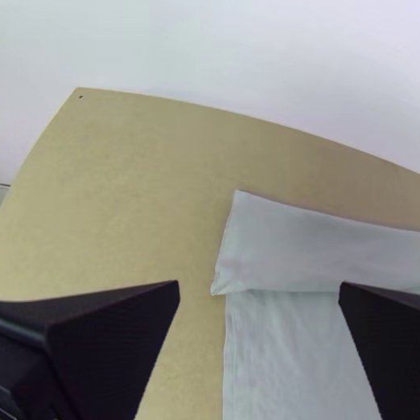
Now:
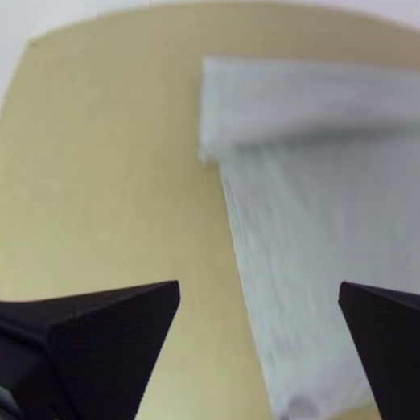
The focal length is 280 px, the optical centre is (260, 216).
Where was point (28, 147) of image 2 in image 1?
[51, 208]
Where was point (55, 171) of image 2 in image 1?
[73, 248]
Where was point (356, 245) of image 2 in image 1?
[330, 392]
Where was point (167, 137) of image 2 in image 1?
[186, 258]
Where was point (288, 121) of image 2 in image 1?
[297, 272]
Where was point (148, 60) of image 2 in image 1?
[185, 169]
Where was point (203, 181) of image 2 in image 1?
[210, 311]
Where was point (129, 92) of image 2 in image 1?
[160, 197]
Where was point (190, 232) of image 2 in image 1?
[187, 353]
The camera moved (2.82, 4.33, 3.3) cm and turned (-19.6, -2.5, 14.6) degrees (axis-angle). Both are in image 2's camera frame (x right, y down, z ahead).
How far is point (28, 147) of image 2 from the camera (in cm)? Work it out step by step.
Same point in image 1: (51, 208)
Lens distortion: too large to triangulate
Depth ≈ 23.5 cm
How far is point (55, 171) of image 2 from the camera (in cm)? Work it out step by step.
Same point in image 1: (73, 248)
Lens distortion: too large to triangulate
Depth ≈ 23.6 cm
